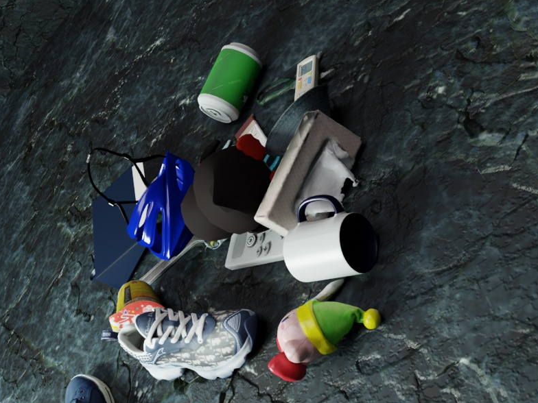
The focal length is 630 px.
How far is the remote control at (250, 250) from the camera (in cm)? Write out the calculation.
Edge pixels: (226, 254), (282, 245)
Real size parallel to the image plane ≈ 9.0 cm
Size in the image = √((282 − 226)² + (254 − 245)²) = 57 px
Depth = focal length × real size ÷ size in the image = 630 × 9.0 ÷ 57 = 99.5 cm
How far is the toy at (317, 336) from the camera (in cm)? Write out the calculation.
Edge pixels: (274, 374), (372, 308)
Real size parallel to the image plane ≈ 15.0 cm
Size in the image = √((372 − 274)² + (374 − 308)²) = 118 px
Depth = focal length × real size ÷ size in the image = 630 × 15.0 ÷ 118 = 80.1 cm
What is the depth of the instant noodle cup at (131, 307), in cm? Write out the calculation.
Edge pixels: (109, 321), (156, 294)
Real size parallel to the image plane ≈ 9.8 cm
Size in the image = √((156 − 109)² + (321 − 294)²) = 54 px
Depth = focal length × real size ÷ size in the image = 630 × 9.8 ÷ 54 = 114.3 cm
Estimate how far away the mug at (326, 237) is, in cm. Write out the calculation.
Edge pixels: (283, 239), (378, 240)
Real size parallel to the image plane ≈ 12.5 cm
Size in the image = √((378 − 283)² + (240 − 239)²) = 95 px
Depth = focal length × real size ÷ size in the image = 630 × 12.5 ÷ 95 = 82.9 cm
